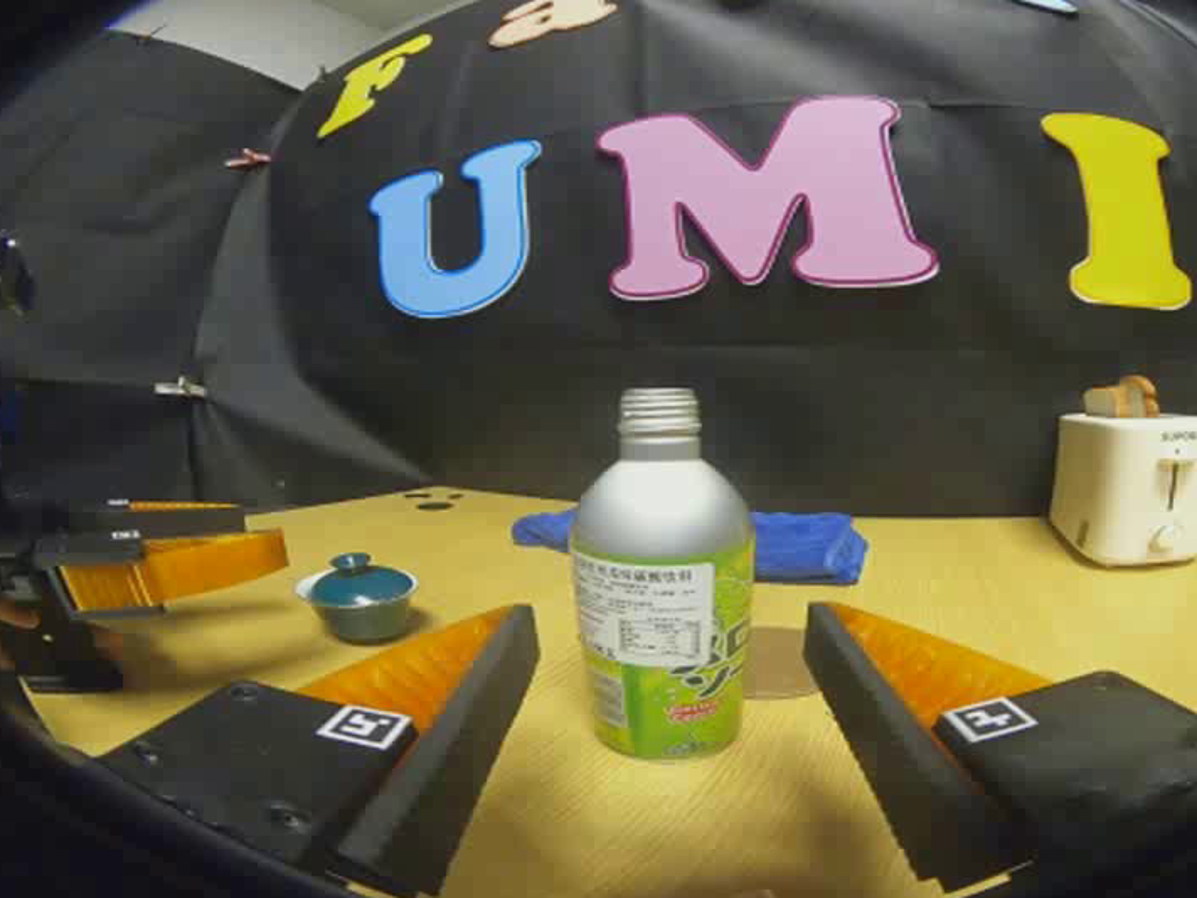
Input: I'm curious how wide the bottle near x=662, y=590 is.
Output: 6.8 cm
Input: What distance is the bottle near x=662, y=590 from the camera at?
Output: 17.2 cm
